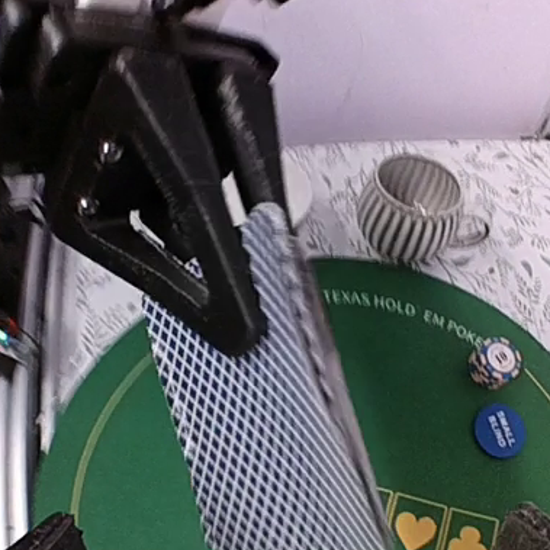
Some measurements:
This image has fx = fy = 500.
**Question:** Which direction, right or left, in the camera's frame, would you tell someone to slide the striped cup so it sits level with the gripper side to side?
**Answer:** left

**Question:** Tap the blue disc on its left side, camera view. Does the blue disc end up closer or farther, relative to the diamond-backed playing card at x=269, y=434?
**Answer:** farther

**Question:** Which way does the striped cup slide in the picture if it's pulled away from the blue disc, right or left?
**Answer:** left

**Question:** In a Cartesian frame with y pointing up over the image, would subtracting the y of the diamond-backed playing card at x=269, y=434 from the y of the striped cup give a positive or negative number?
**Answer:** positive

